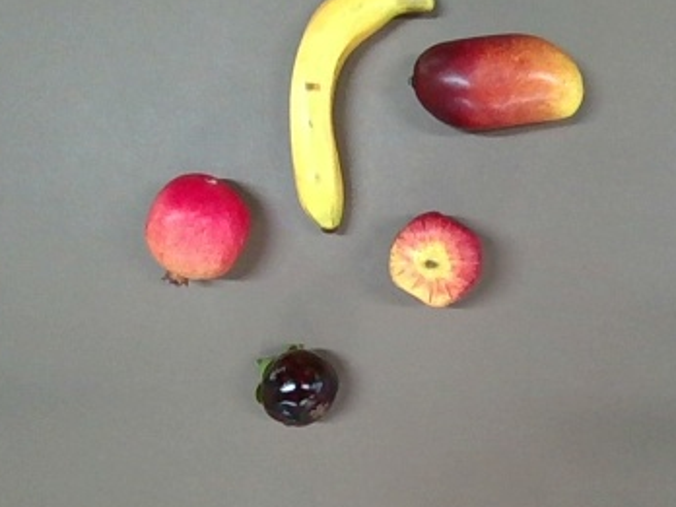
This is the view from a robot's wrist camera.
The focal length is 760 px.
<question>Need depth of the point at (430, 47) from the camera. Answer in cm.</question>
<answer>55.6 cm</answer>
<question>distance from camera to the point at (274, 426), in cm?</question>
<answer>63.4 cm</answer>
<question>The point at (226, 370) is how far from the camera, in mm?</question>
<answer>640 mm</answer>
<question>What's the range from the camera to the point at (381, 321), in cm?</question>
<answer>61.0 cm</answer>
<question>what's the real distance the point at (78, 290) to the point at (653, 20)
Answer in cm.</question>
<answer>50.5 cm</answer>
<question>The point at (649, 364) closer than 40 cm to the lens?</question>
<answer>no</answer>
